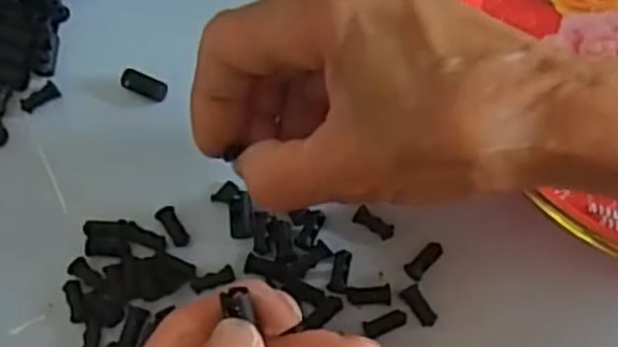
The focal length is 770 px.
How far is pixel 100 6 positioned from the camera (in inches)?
14.05

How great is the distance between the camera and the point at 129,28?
1.161 ft

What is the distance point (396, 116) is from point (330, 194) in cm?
3.4

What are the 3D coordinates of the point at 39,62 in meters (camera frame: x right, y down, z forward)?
(-0.114, -0.047, 0.340)

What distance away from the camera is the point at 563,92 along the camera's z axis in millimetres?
199

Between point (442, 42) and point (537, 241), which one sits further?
point (537, 241)

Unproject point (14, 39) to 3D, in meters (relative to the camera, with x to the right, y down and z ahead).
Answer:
(-0.124, -0.056, 0.342)

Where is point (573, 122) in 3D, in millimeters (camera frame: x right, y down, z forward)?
(69, -13, 197)

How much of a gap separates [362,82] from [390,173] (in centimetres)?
2.7

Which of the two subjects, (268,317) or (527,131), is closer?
(527,131)

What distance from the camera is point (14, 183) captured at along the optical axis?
0.326 m

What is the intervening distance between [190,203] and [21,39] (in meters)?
0.106

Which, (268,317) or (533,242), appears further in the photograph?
(533,242)

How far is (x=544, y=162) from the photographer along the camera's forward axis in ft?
0.665

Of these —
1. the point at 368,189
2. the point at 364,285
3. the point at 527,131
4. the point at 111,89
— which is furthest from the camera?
the point at 111,89

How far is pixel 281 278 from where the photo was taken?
0.294 metres

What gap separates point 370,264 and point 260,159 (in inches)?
3.15

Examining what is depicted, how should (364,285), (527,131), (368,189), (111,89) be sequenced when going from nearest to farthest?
(527,131), (368,189), (364,285), (111,89)

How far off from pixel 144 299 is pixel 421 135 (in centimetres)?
14.3

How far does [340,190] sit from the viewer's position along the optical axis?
0.226 meters

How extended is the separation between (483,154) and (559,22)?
5.84 inches

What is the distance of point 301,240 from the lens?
300 millimetres

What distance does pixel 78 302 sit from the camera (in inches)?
11.75
